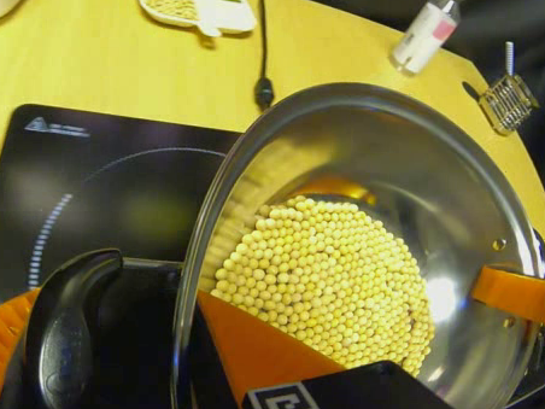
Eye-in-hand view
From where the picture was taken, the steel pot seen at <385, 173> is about 25 cm away.
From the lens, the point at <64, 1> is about 34 cm away.
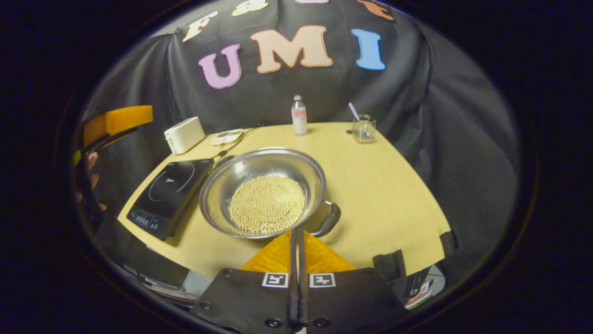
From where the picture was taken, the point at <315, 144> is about 56 cm away.
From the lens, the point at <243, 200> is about 35 cm away.
